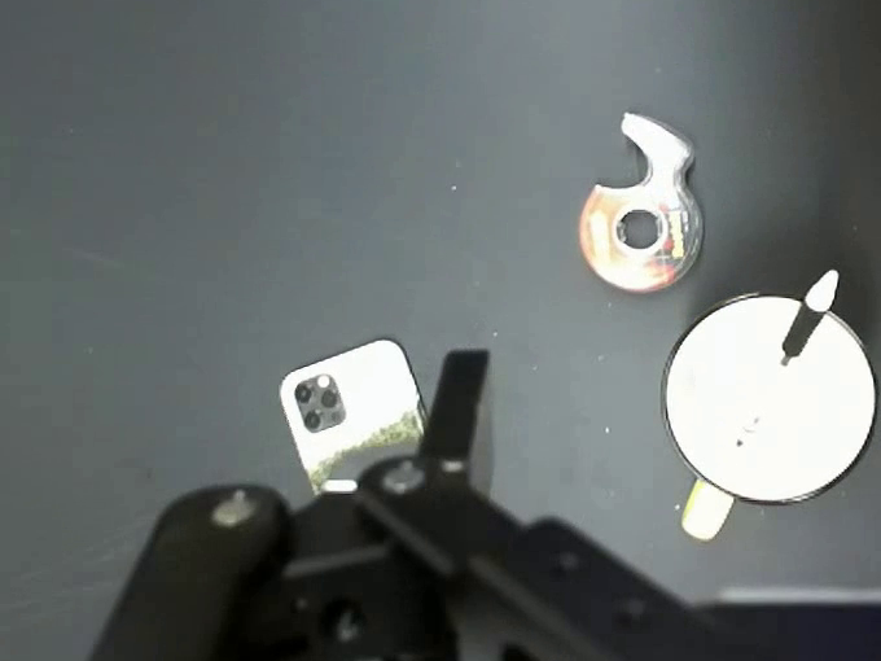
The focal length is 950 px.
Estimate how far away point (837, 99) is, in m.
0.508
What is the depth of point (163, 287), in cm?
56.1
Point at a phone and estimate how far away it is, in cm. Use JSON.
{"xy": [354, 408], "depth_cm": 54.0}
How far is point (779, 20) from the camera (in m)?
0.512
